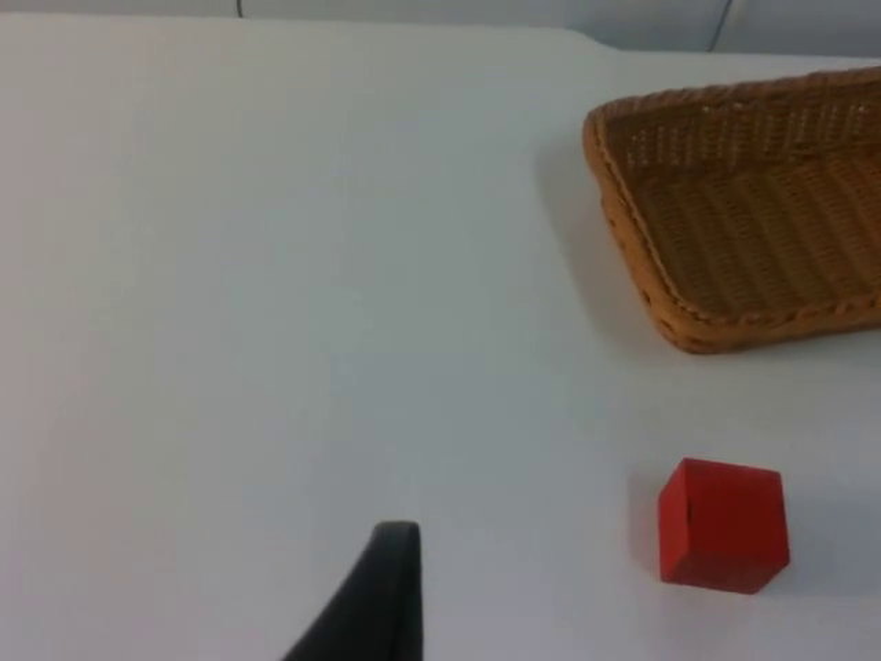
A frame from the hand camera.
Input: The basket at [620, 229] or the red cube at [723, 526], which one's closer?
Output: red cube
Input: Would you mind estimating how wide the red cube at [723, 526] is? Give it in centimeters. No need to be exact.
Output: 7
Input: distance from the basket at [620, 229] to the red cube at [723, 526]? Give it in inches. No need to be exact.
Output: 8
